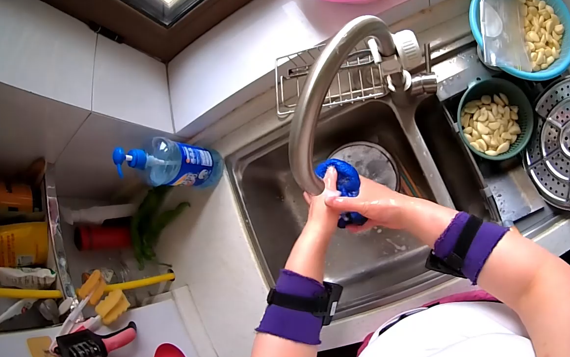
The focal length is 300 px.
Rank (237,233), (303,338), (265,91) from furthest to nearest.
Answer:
1. (237,233)
2. (265,91)
3. (303,338)

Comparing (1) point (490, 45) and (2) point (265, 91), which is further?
(2) point (265, 91)

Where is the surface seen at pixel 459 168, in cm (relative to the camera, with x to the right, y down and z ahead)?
(44.2, -1.8, 68.1)

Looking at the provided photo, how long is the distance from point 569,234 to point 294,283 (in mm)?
504

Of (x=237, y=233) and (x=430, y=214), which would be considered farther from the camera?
(x=237, y=233)

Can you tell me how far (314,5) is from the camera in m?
0.53

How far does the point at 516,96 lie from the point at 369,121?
389mm

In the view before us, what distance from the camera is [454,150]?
2.295 feet

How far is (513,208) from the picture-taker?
1.473ft

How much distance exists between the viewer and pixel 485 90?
1.659 feet

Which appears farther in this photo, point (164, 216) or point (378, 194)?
point (164, 216)

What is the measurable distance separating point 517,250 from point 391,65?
30.2cm

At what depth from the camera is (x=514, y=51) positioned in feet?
1.27

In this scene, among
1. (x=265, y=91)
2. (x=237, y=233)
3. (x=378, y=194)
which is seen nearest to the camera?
(x=378, y=194)

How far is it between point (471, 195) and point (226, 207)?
602 millimetres

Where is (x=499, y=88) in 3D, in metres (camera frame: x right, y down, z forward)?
(0.442, -0.183, 0.492)

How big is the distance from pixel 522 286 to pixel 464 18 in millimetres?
519

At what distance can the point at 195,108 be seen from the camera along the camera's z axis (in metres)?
0.64

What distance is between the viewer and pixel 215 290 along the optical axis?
71.7cm

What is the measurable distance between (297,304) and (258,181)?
0.40m

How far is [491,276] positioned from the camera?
29.2cm

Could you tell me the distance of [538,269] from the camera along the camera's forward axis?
24.2 cm

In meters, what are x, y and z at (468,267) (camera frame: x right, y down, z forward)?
(0.225, 0.121, 0.322)
